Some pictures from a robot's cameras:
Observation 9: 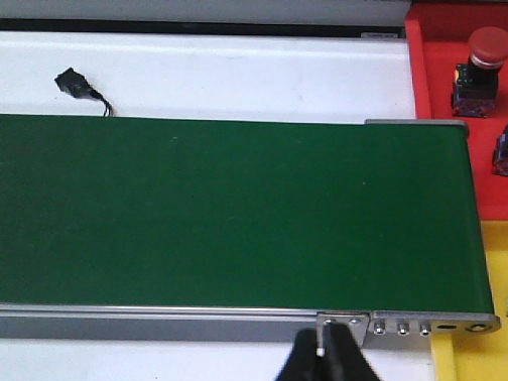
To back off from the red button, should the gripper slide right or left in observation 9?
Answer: Left
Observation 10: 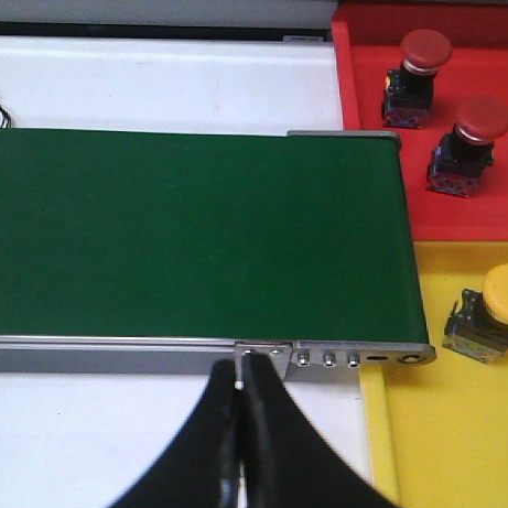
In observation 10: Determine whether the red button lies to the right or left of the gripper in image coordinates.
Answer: Right
